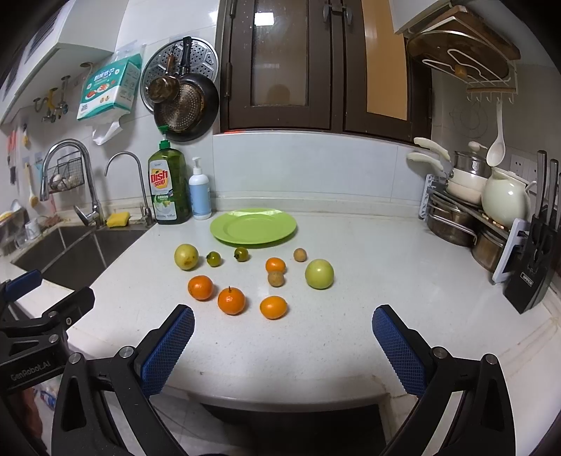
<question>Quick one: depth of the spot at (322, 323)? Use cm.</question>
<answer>about 28.7 cm</answer>
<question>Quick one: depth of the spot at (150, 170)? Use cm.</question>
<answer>about 50.7 cm</answer>
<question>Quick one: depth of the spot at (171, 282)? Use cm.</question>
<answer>about 35.7 cm</answer>
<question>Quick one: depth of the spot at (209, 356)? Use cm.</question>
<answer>about 23.2 cm</answer>
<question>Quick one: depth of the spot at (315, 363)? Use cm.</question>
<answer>about 22.9 cm</answer>
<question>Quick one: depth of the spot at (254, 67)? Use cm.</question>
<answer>about 54.4 cm</answer>
